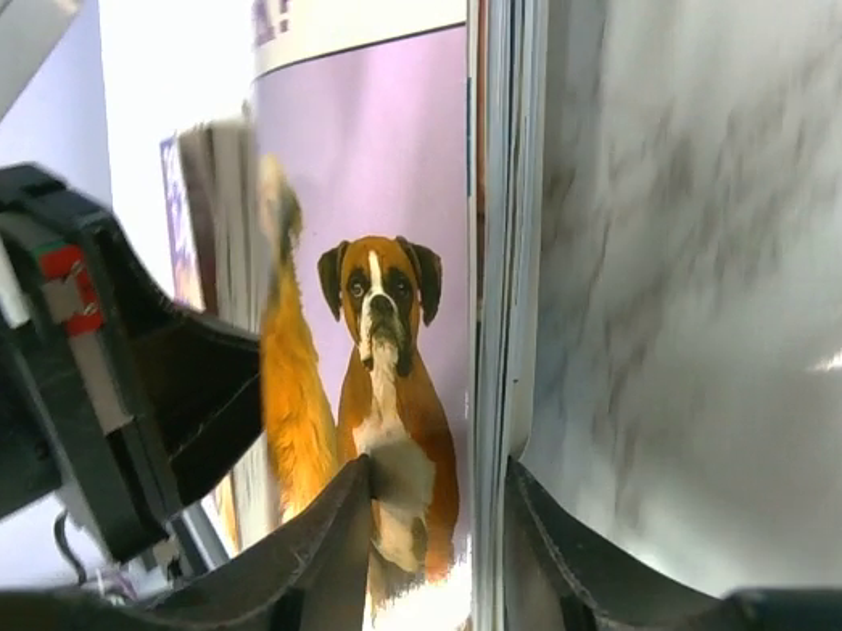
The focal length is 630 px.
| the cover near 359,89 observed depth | 0.137 m |
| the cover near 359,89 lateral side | left |
